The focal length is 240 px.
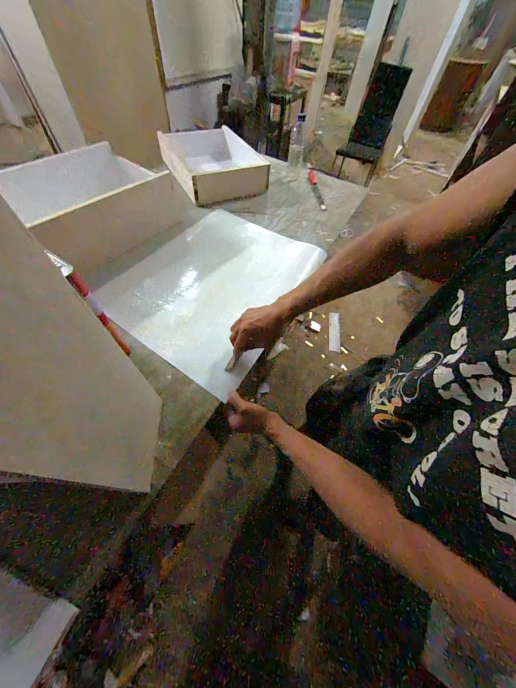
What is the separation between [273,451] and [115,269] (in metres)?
0.721

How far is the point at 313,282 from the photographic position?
0.439 meters

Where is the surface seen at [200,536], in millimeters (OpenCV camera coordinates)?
(-81, 268, 336)

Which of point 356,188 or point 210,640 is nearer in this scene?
point 210,640

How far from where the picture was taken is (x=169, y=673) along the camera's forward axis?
0.197m

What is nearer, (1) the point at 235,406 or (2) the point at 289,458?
(2) the point at 289,458

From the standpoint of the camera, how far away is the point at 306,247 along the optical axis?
2.737ft

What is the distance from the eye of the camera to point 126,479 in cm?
40.4

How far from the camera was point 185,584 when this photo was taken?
0.280 meters

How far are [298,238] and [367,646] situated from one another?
0.938 meters

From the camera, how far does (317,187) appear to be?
1.080 meters

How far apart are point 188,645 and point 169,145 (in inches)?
56.86

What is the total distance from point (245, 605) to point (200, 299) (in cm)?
61.4

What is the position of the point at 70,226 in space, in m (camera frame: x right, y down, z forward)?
(-0.491, -0.306, 0.632)

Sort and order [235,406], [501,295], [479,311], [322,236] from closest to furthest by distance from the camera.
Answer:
[501,295]
[479,311]
[235,406]
[322,236]

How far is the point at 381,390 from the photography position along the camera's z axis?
13.00 inches

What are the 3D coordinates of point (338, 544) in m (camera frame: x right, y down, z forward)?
(0.103, 0.255, 0.308)

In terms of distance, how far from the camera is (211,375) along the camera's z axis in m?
0.559

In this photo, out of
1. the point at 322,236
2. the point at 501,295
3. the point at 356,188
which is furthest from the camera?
the point at 356,188

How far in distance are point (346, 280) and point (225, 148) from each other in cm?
116.6

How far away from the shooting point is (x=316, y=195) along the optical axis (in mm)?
1052

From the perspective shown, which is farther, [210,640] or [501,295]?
[210,640]

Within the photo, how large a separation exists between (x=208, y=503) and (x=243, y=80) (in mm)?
2923
